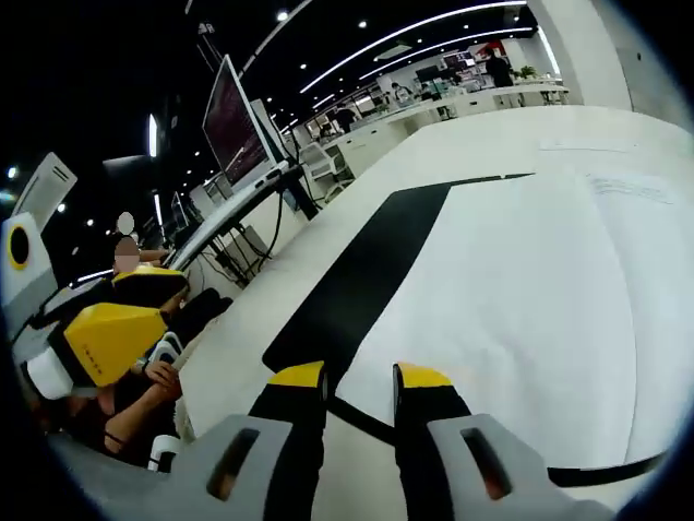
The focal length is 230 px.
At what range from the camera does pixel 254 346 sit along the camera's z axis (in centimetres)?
23.2

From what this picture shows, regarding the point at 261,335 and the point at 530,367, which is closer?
the point at 530,367

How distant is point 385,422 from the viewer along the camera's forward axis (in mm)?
106

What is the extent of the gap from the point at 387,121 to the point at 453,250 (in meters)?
2.53

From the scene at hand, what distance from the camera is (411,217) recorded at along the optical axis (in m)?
0.28

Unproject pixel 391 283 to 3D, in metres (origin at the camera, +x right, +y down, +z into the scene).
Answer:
(0.039, 0.020, 0.202)

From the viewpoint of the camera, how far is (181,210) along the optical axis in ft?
3.27

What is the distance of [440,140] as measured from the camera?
0.54m

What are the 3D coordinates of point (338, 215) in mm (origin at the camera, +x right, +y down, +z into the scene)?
(-15, -82, 419)

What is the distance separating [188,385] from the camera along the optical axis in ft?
0.78

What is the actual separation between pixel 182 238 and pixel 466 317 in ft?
2.04

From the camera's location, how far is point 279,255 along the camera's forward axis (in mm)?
414

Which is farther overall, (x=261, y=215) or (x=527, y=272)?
(x=261, y=215)

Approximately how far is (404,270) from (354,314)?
6.0 cm

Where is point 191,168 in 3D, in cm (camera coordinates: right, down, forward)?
(-389.1, -230.4, 445.6)

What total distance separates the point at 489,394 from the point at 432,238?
0.16 m

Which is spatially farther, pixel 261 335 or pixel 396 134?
pixel 396 134

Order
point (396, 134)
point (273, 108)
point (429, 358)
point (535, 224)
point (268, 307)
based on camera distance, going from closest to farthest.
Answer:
point (429, 358) → point (535, 224) → point (268, 307) → point (396, 134) → point (273, 108)

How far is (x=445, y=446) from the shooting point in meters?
0.04

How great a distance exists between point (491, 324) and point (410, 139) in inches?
31.29

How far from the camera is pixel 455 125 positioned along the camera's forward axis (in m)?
0.65

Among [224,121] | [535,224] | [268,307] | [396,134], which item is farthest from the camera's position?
[396,134]

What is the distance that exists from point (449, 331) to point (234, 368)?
226mm
